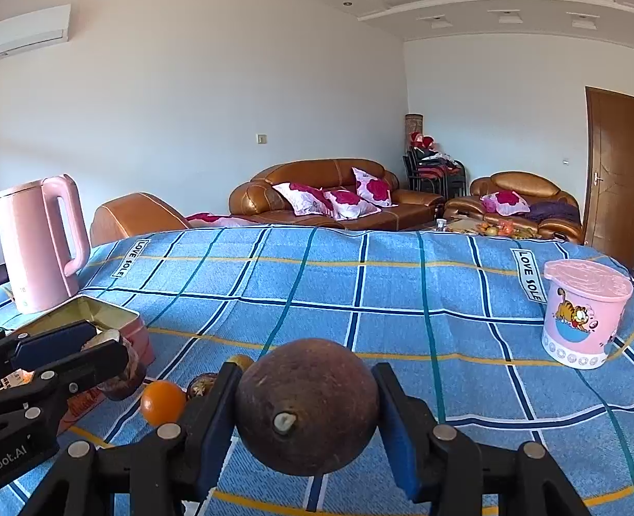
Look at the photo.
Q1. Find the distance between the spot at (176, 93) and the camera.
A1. 213.9 centimetres

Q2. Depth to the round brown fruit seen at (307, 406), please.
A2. 8.1 centimetres

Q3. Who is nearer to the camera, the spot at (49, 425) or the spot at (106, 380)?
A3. The spot at (49, 425)

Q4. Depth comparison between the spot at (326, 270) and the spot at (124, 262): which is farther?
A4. The spot at (124, 262)

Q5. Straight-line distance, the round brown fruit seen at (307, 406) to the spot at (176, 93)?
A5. 272.3 centimetres

